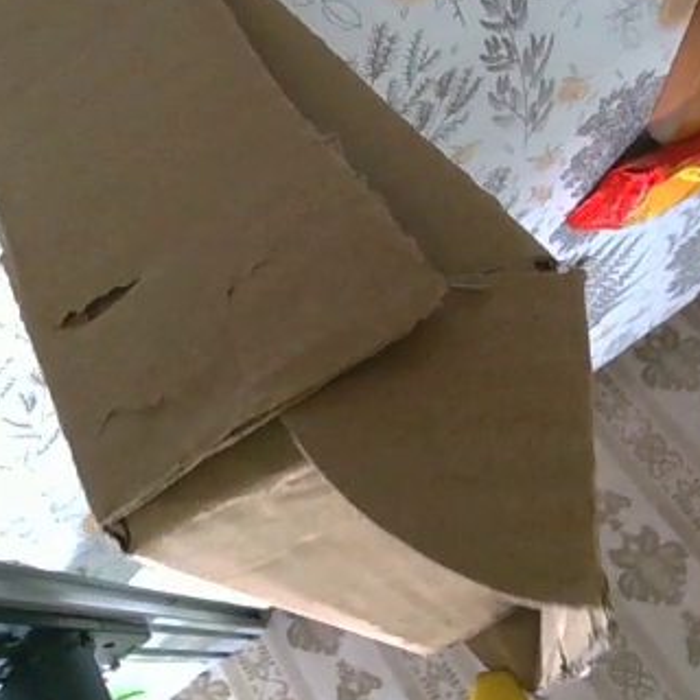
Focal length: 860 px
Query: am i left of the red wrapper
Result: yes
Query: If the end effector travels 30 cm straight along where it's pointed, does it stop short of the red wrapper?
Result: yes
